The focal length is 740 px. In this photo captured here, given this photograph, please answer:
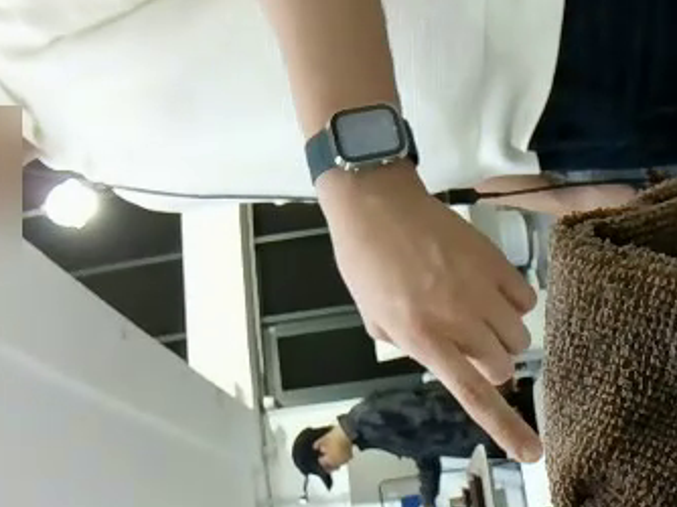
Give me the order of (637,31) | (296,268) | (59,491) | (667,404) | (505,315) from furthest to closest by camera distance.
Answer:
(296,268) → (59,491) → (637,31) → (505,315) → (667,404)

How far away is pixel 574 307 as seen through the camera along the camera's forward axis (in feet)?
0.384

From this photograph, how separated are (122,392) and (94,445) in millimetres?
445

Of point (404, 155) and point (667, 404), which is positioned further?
point (404, 155)

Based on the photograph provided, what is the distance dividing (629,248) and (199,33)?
1.768 feet

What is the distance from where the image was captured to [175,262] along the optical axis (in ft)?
18.103

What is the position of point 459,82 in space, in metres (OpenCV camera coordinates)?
(0.098, -0.146, 0.608)

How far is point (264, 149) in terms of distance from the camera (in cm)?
65.9

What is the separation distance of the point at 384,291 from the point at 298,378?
5552 mm

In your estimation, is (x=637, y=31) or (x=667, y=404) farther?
(x=637, y=31)

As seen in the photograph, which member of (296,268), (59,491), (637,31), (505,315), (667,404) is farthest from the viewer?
(296,268)

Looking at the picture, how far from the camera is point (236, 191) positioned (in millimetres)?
710

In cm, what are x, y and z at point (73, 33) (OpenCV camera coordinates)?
(-23.0, -19.0, 59.4)

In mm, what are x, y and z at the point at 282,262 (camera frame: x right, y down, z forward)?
(-465, 68, 6109)

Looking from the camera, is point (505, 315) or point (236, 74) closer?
point (505, 315)

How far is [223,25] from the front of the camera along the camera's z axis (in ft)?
1.937

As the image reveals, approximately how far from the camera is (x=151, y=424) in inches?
151.79

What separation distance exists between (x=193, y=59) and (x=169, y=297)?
16.096ft

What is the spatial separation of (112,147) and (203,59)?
0.418 ft

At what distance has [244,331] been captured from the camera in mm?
5477

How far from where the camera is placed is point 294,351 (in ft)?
19.370

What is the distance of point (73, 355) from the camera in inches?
125.99

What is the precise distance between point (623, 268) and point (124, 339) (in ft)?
12.632
